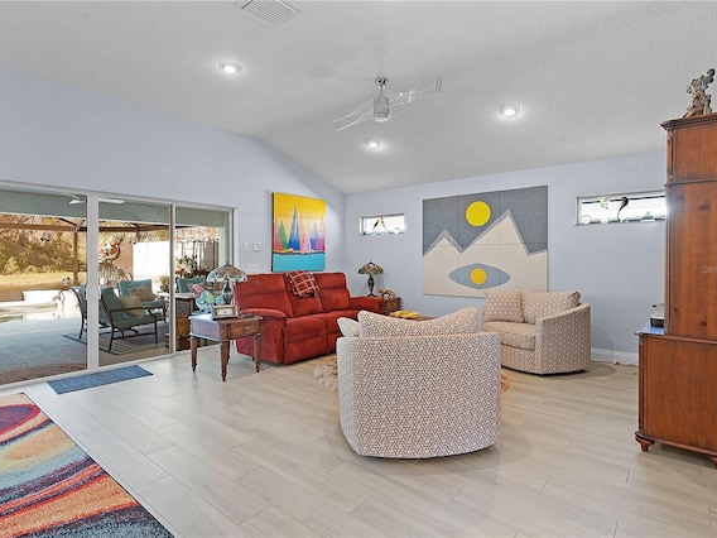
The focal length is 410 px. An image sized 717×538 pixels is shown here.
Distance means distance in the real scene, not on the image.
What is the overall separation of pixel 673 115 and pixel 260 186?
16.3 feet

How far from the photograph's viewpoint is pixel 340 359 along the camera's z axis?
2734mm

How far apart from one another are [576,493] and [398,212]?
17.0 ft

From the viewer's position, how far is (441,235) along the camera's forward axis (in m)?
6.36

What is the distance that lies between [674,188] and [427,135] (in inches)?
124

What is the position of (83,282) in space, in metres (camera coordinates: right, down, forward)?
(-3.06, 0.15, 4.45)

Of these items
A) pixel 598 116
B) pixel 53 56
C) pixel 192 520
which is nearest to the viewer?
pixel 192 520

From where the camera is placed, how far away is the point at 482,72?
3995 mm

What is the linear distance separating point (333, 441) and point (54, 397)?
9.00 feet

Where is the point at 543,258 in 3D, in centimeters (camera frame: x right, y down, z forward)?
(241, -14, 547)

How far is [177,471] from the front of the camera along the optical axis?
2.37 metres

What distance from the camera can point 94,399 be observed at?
11.7 feet

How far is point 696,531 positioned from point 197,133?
578cm

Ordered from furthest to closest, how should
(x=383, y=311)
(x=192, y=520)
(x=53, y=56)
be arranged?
(x=383, y=311)
(x=53, y=56)
(x=192, y=520)

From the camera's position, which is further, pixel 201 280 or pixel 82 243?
pixel 201 280

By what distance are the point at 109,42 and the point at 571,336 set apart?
17.1ft

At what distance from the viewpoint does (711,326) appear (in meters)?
2.51

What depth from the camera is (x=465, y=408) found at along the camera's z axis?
2.50 meters

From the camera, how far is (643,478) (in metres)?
2.36

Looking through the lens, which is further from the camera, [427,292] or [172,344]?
[427,292]

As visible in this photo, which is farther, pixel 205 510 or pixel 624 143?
pixel 624 143

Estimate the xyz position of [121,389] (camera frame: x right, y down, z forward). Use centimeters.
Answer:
(-228, 116, 387)

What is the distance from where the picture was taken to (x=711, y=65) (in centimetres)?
353
